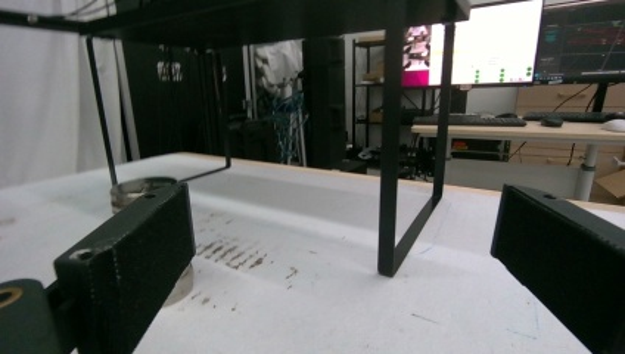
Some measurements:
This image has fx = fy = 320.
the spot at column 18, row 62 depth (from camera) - 1.40 m
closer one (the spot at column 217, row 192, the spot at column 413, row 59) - the spot at column 217, row 192
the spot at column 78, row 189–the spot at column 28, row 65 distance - 1.43 m
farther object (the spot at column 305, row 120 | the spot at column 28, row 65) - the spot at column 305, row 120
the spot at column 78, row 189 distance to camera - 0.47 m
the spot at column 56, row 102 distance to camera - 1.51 m
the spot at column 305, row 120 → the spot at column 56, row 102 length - 1.62 m
